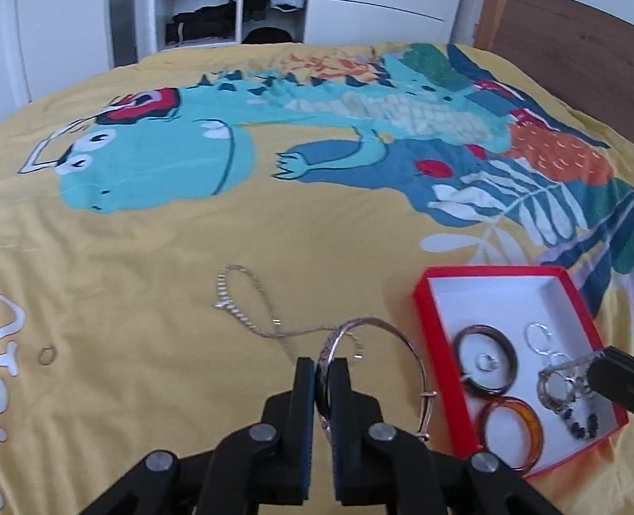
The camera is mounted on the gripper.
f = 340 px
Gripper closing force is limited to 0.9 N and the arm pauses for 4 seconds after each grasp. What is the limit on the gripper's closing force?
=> 0.9 N
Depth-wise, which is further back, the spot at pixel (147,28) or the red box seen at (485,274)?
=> the spot at pixel (147,28)
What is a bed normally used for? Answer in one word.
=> Sleeping
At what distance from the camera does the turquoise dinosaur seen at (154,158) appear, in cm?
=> 44.5 centimeters
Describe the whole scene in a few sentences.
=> A black gripper holds a round metal bangle above a bed with yellow bedding that has a colourful cartoon print. A red-edged box with a white inside holds bangles and other jewellery on the right, while a chain and a small ring lie on the bedding. White furniture with some dark items on its shelves stands in the background.
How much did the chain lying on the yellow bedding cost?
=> I can't tell the chain's price from a photo.
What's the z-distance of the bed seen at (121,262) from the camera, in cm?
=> 30.9 centimeters
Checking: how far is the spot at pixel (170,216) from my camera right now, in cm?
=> 35.9 centimeters
